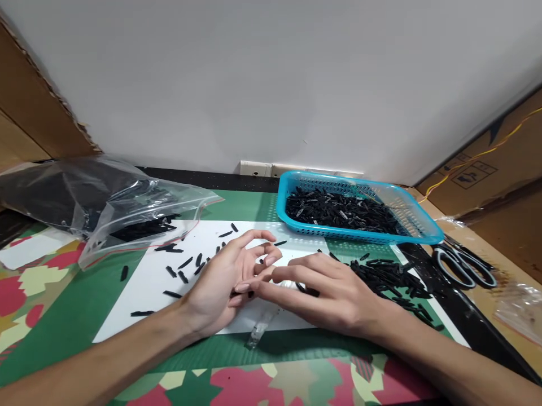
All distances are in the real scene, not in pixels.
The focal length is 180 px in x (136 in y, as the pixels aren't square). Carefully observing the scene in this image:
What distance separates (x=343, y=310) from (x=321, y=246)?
18.3 cm

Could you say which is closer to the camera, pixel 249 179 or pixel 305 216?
pixel 305 216

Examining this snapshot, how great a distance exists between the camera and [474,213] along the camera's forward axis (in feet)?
1.329

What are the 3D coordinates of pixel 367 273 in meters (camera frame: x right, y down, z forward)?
(0.155, 0.150, 0.286)

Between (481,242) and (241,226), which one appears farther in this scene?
(481,242)

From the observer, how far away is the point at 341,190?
1.450 feet

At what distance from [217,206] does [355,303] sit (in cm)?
30.9

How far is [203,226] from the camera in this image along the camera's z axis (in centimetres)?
33.3

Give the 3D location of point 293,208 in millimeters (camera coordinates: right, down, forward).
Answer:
(45, 14, 366)

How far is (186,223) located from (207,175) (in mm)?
209

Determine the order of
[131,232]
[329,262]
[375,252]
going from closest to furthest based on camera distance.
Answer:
[329,262], [131,232], [375,252]

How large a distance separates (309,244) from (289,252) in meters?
0.044

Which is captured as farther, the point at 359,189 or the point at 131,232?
the point at 359,189

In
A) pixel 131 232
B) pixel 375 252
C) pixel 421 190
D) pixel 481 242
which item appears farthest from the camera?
pixel 421 190

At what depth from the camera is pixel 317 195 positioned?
41.6cm

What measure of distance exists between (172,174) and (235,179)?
162mm

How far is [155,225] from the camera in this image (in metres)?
0.318

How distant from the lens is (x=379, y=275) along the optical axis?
0.945 feet

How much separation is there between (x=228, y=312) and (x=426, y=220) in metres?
0.391

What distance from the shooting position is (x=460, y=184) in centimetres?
43.2

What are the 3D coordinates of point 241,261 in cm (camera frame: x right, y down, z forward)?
(-3.7, 9.8, 23.0)

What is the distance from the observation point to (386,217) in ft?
1.254

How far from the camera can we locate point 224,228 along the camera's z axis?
0.334 meters
